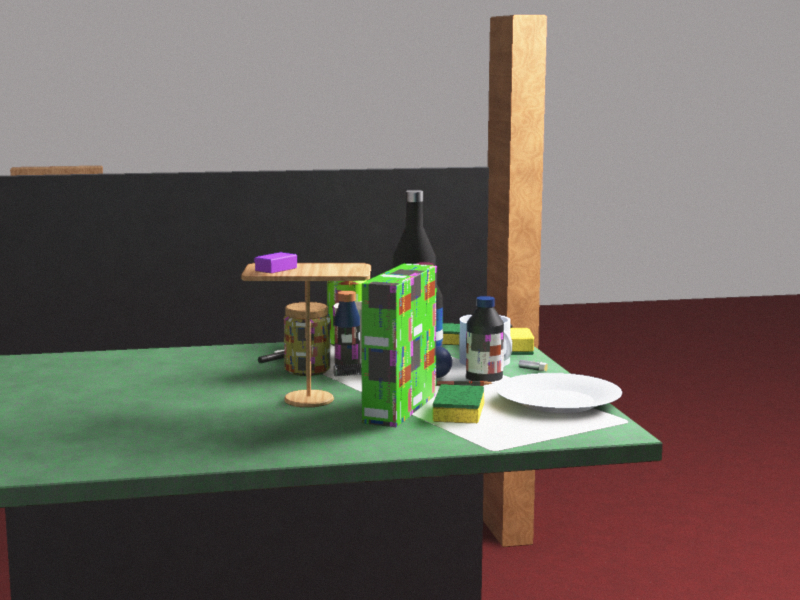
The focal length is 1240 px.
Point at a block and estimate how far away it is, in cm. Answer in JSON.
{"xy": [275, 262], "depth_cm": 189.1}
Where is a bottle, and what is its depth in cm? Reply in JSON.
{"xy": [484, 342], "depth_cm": 205.9}
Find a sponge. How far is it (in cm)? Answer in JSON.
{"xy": [458, 404], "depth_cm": 184.5}
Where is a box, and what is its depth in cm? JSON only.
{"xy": [398, 343], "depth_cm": 181.0}
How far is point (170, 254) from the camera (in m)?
2.52
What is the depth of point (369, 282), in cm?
181.0
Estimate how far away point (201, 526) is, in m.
2.64
